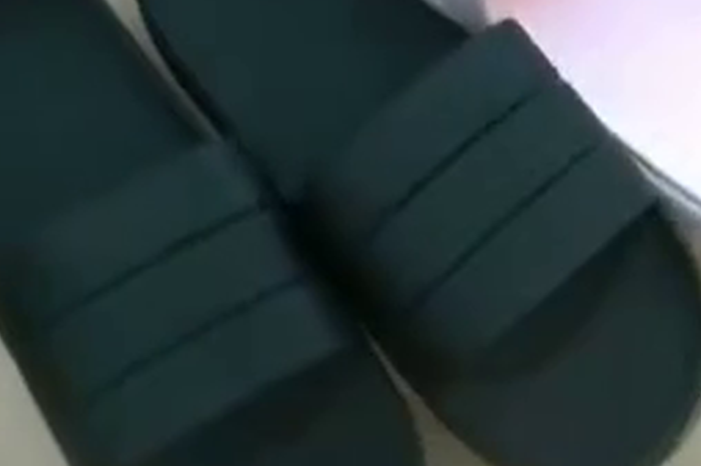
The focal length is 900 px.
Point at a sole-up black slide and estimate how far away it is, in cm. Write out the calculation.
Position in the image: (216, 392)
Endpoints: (18, 359), (264, 196)
Apparent size = √((264 − 18)² + (359 − 196)²) = 295 px
True size ≈ 8.6 cm
Distance = focal length × true size ÷ apparent size = 900 × 8.6 ÷ 295 = 26.2 cm
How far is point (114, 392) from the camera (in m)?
0.254
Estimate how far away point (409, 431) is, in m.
0.279
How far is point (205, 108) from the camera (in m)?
0.315
